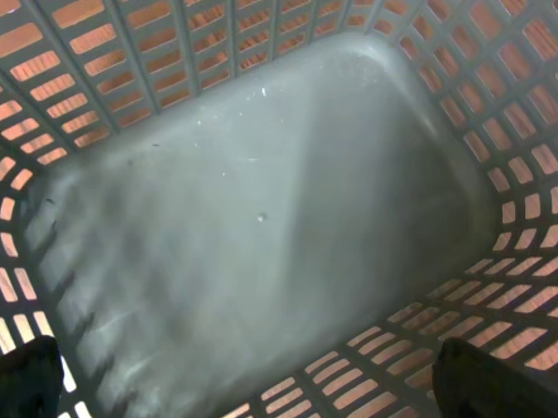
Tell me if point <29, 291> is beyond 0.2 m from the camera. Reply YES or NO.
YES

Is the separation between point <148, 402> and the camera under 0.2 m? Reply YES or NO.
NO

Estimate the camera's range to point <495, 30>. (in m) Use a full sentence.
The estimated depth of point <495, 30> from the camera is 0.266 m.

